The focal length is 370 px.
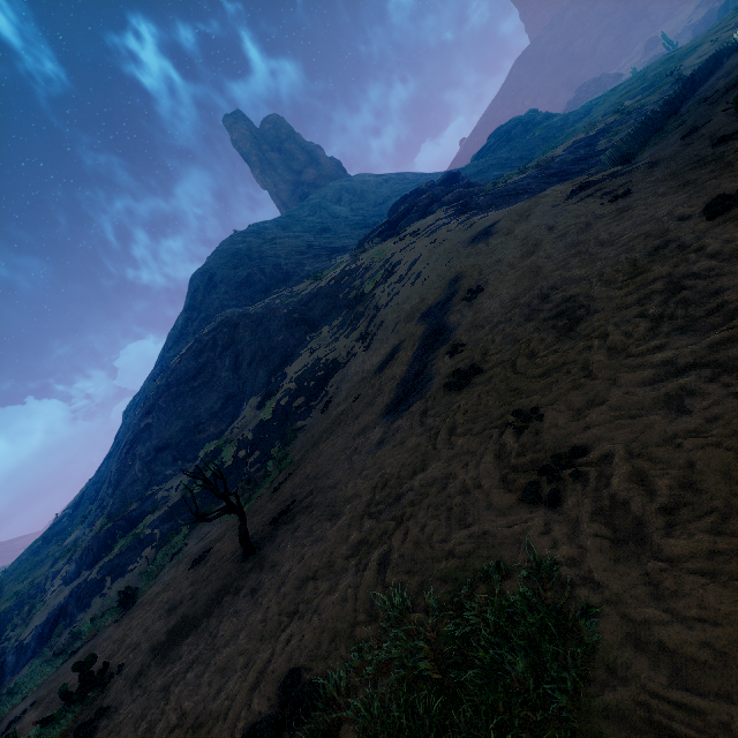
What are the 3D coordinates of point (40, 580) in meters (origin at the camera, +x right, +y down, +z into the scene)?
(-21.82, 14.08, 24.55)

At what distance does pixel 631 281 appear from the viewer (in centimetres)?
437

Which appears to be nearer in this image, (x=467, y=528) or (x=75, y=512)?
(x=467, y=528)

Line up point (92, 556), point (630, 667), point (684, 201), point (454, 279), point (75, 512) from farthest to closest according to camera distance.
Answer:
point (75, 512) → point (92, 556) → point (454, 279) → point (684, 201) → point (630, 667)

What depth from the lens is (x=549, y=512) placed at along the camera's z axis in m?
2.34

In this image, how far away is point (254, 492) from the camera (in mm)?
12422

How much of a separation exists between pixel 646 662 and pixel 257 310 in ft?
92.7

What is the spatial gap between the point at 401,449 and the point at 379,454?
2.10 feet

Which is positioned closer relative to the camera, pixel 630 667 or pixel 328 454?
pixel 630 667

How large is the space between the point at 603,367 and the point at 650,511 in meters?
1.76

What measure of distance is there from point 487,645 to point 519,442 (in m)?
1.80

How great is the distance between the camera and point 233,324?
87.7 feet

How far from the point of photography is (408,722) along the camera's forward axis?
6.02 ft

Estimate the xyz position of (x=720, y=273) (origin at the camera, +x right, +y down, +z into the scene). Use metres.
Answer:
(3.08, -0.83, 3.23)

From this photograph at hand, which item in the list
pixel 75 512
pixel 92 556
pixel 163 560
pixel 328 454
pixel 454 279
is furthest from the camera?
pixel 75 512

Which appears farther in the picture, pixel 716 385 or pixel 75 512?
pixel 75 512

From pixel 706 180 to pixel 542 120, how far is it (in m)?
67.3

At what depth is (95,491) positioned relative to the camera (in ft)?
116

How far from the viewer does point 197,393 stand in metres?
25.6

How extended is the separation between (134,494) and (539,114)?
7739cm

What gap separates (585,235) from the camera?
7230mm

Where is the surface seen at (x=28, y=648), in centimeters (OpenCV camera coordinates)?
(-1639, 1345, 1775)

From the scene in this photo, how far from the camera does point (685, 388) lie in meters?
2.38
